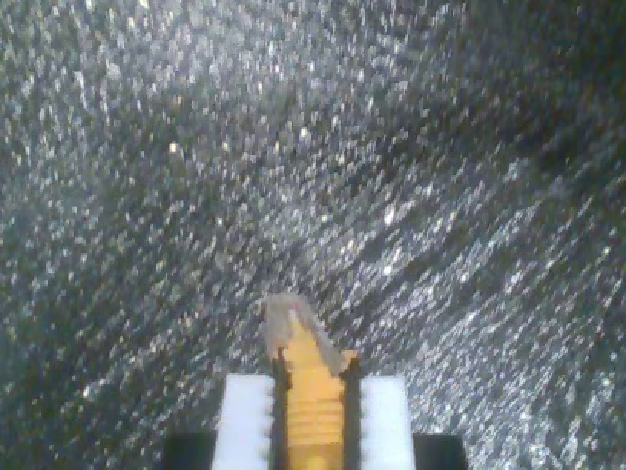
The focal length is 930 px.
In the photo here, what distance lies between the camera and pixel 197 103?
35.4cm

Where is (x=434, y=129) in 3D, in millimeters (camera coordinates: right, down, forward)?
(47, -41, 359)

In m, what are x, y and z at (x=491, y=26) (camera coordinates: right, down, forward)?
(0.070, -0.081, 0.361)

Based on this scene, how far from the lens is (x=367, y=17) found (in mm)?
359

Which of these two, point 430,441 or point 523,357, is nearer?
point 430,441

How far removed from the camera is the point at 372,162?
35.8cm

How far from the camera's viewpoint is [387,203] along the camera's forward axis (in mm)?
358

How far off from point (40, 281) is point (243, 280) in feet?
0.246

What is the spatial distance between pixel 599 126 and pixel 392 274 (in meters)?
0.099

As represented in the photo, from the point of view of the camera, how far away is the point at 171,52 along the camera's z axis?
1.161 feet

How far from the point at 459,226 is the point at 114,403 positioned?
14.6 cm

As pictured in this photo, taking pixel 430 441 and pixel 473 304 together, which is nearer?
pixel 430 441

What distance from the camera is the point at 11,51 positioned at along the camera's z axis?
1.148 ft

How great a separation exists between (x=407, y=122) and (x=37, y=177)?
0.141 meters

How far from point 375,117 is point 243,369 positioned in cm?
10.8

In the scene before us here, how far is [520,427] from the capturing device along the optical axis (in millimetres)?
360

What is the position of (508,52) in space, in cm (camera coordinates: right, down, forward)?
(7.6, -7.1, 36.1)

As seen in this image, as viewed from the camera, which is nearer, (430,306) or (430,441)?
(430,441)

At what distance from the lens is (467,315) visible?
35.9 cm

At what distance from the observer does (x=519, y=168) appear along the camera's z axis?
14.20 inches

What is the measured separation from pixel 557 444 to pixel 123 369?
16.7 centimetres
